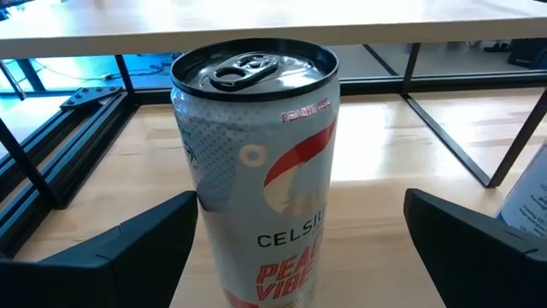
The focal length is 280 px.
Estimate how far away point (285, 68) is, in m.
0.099
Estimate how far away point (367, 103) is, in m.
0.397
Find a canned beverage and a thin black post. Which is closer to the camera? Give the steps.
Canned beverage: at (255, 95), depth ≈ 7.8 cm
Thin black post: at (43, 186), depth ≈ 23.4 cm
Compare the depths: 7.8 < 23.4
Closer: canned beverage
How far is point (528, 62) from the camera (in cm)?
266.0
